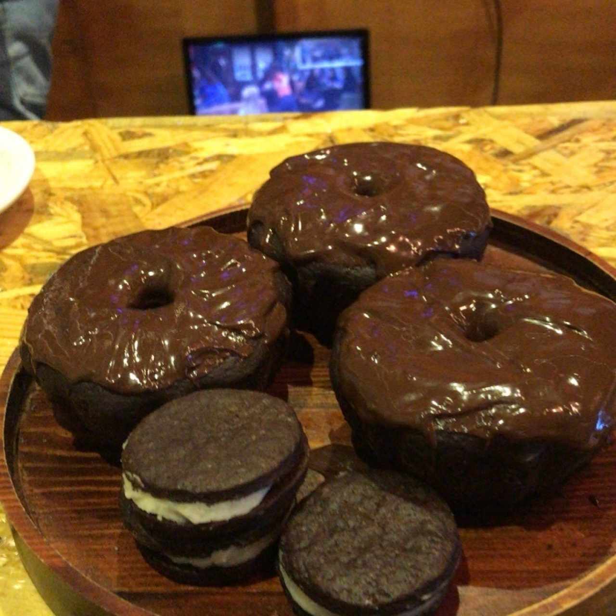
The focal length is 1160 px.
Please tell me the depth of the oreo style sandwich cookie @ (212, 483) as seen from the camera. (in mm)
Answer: About 323 mm.
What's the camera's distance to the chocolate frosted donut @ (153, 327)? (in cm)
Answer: About 37.5 cm.
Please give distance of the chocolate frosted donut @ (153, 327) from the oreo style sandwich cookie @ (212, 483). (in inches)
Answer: About 2.8 in.
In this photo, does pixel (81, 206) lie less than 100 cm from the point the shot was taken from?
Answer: Yes.
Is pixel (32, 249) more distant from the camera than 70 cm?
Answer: No.
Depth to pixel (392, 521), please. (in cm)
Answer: About 33.2 cm.
